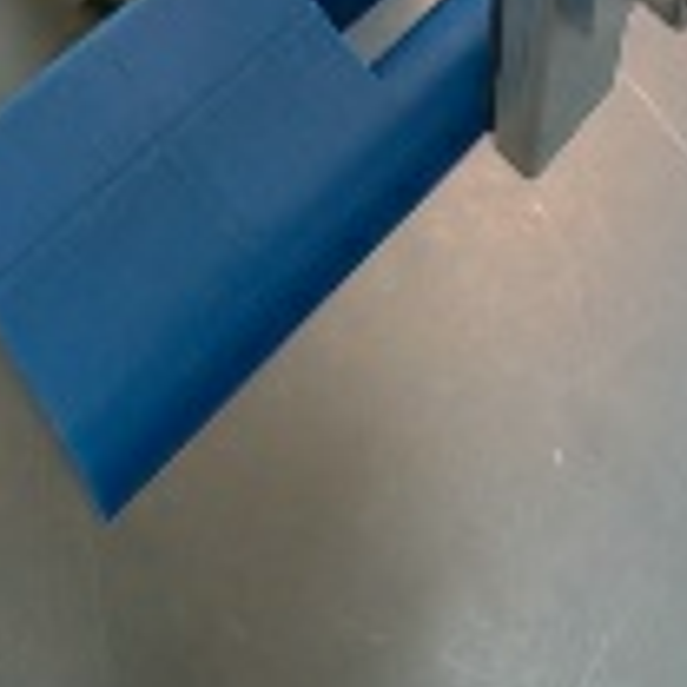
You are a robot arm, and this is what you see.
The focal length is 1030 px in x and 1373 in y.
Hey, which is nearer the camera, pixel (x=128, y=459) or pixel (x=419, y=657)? The closer one is pixel (x=128, y=459).
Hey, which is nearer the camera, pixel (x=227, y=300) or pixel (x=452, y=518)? The closer one is pixel (x=227, y=300).
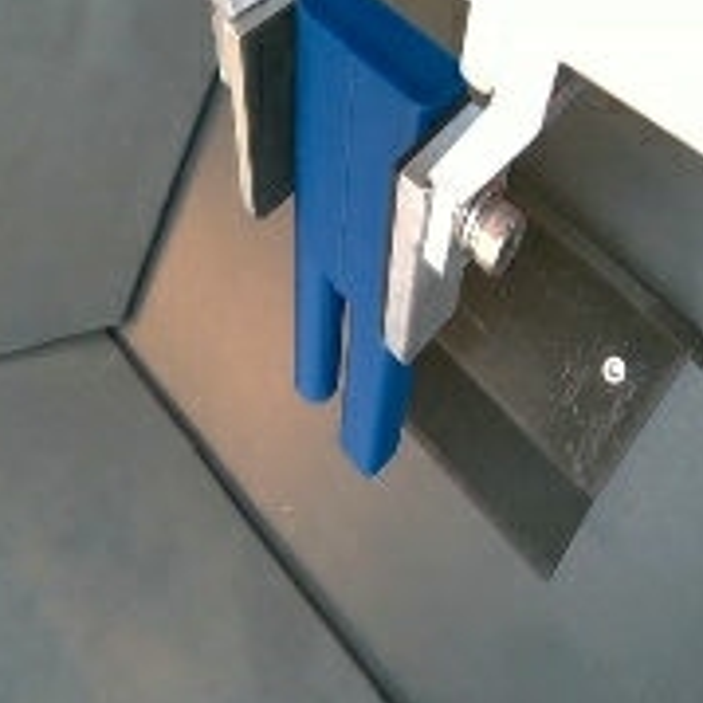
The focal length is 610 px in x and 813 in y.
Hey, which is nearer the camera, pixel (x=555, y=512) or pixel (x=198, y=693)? The closer one is pixel (x=555, y=512).
